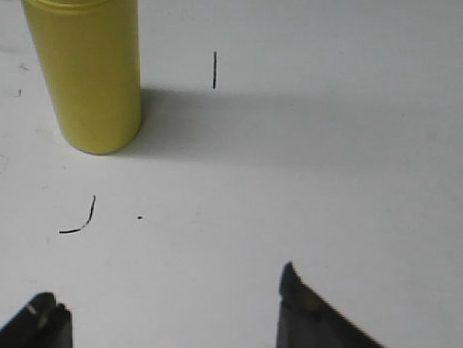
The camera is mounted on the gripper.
The approach depth from the fingertips to the bottle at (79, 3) is about 6.2 in.
Pointing the fingers straight at the bottle calls for a shift of 1.7 in left and 2.8 in up.
